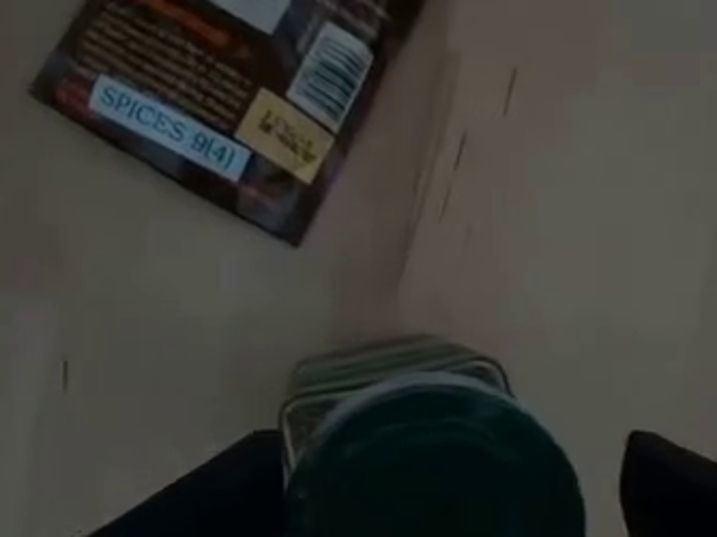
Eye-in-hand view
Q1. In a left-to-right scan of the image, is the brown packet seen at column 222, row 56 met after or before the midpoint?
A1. Before.

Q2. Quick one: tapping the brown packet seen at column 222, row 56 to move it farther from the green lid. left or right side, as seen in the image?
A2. Right.

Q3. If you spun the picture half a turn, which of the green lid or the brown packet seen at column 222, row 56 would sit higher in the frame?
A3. The green lid.

